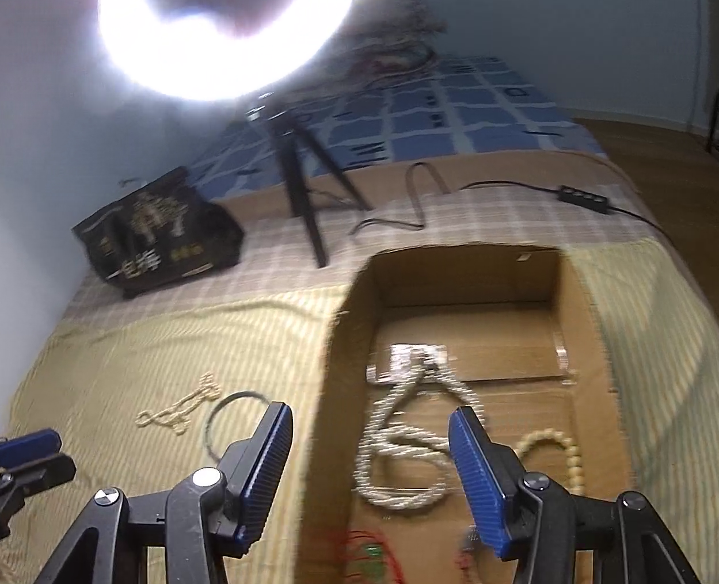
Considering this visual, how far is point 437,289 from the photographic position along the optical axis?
29.9 centimetres

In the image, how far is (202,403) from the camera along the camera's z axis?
0.306 meters

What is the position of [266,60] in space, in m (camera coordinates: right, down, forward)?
(-0.091, -0.230, 0.286)

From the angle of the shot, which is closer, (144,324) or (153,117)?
(144,324)

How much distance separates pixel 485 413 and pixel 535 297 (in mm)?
114

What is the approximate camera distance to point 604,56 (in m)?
1.062

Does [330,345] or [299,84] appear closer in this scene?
[330,345]

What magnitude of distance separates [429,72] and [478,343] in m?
1.014

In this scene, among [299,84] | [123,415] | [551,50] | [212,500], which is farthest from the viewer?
[551,50]

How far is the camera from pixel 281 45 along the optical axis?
0.274 metres

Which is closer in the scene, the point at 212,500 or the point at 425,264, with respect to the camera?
the point at 212,500

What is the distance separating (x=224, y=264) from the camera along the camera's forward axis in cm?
45.0

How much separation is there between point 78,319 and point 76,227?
192mm

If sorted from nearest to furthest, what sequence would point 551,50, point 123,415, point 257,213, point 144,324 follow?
point 123,415 → point 144,324 → point 257,213 → point 551,50

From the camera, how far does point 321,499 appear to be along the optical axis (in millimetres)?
181

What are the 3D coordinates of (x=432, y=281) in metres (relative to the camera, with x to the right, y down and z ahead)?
(0.062, -0.009, 0.295)

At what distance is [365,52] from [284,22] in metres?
0.799

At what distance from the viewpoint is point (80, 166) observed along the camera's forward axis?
56.2 centimetres

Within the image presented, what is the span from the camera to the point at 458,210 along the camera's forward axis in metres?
0.413

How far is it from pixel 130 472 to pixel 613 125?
6.595 feet

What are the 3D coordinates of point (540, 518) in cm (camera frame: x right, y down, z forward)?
(3.9, 4.8, 5.7)

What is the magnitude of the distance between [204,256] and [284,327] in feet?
0.579

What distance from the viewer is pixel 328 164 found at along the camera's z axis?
41.3cm
